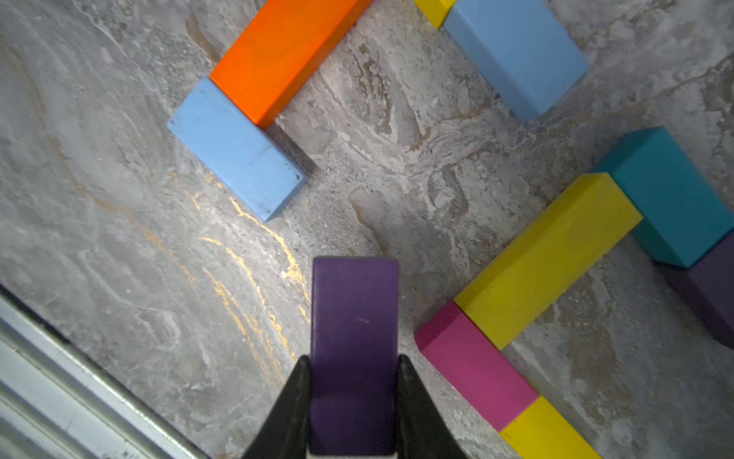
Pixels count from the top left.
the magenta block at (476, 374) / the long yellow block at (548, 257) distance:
6.4 cm
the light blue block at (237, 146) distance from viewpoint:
11.7 cm
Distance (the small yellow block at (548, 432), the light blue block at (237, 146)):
20.5 cm
